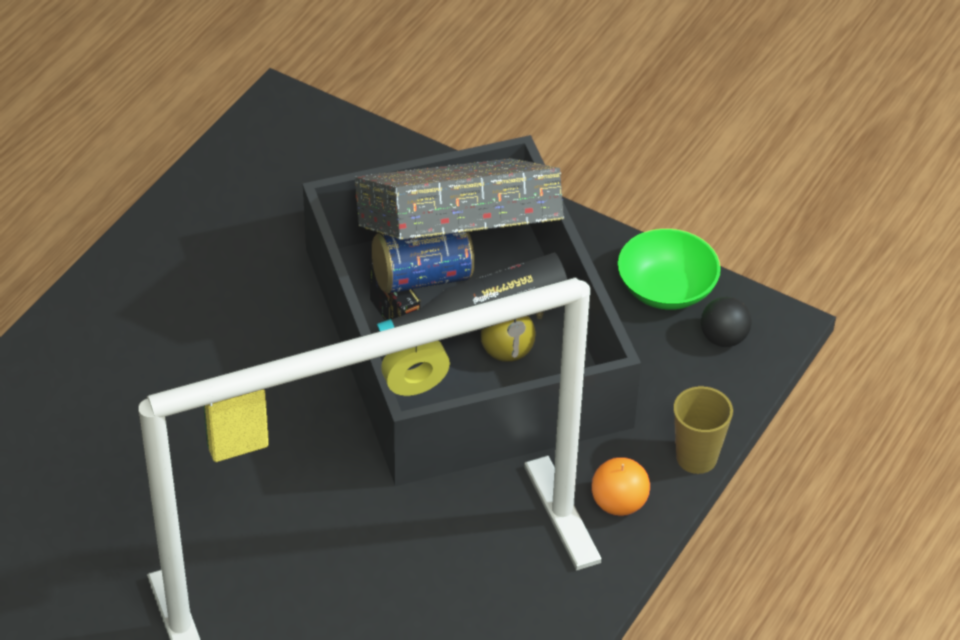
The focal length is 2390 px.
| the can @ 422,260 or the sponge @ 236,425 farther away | the can |
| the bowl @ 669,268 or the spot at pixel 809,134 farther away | the spot at pixel 809,134 |
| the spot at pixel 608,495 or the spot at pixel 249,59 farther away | the spot at pixel 249,59 |
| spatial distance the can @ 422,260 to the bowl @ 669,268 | 1 foot |
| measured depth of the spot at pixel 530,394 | 9 feet |
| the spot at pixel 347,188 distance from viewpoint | 10 feet |
